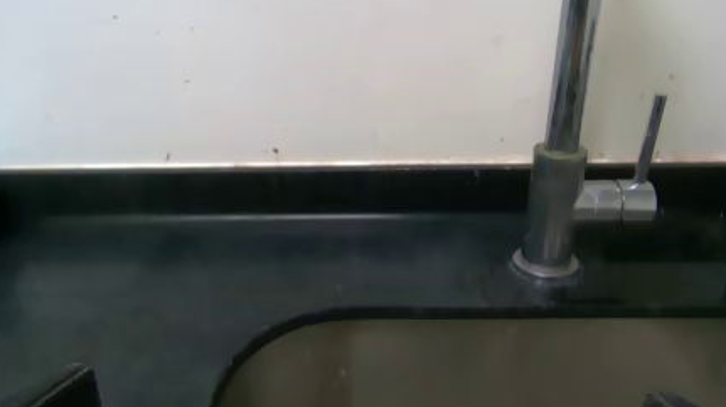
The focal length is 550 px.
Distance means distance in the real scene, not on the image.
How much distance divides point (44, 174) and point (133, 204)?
9.1 cm

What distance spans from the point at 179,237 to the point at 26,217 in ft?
0.588

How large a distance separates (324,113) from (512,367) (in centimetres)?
28.4

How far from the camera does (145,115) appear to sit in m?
0.536

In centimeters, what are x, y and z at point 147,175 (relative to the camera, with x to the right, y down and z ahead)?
(-21.2, -2.7, 54.4)

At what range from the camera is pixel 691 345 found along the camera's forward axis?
39.2cm

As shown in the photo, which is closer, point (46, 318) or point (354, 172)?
point (46, 318)

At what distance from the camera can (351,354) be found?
0.390 meters

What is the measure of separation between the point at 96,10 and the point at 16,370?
31.7 centimetres

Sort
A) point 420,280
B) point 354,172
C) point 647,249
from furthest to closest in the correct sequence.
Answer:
point 354,172, point 647,249, point 420,280

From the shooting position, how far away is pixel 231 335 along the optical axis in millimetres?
381

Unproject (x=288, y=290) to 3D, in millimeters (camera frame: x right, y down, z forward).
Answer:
(-58, 68, 429)

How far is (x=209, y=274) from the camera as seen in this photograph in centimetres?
45.6

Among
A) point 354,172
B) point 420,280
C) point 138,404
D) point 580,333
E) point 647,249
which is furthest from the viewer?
point 354,172

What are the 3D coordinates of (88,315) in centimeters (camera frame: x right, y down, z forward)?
(-20.7, 8.4, 41.3)

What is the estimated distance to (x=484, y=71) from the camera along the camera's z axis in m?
0.505

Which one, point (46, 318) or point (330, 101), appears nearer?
point (46, 318)

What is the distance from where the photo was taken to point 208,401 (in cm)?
32.0

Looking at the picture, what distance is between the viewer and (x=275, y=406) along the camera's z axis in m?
0.357

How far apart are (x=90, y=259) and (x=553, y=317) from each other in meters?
0.390

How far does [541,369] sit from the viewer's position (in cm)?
39.4

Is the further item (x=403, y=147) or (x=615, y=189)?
(x=403, y=147)

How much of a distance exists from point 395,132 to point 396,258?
0.130 m
